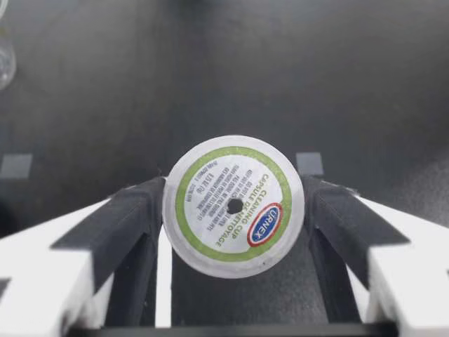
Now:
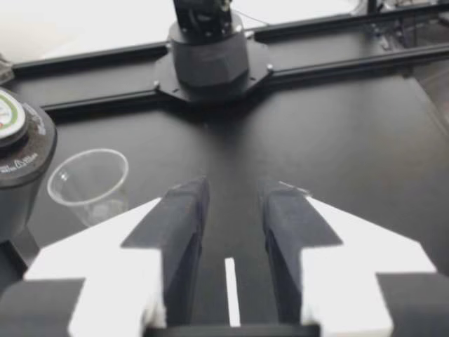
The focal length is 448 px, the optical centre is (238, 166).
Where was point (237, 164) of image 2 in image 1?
[203, 25]
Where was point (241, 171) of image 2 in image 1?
[208, 38]
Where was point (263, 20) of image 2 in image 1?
out of view
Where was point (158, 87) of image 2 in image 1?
out of view
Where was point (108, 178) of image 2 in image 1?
out of view
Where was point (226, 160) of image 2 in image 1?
[186, 15]
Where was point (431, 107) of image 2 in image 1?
out of view
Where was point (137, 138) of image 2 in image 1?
out of view
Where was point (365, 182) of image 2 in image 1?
[390, 86]
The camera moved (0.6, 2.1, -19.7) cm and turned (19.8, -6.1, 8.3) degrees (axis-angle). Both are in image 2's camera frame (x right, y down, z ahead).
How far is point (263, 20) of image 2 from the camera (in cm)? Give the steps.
In image 1: out of view, so can't triangulate
Depth by eye ≈ 89.4 cm
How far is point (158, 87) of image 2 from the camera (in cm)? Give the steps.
In image 1: out of view, so can't triangulate
Depth by eye ≈ 73.1 cm
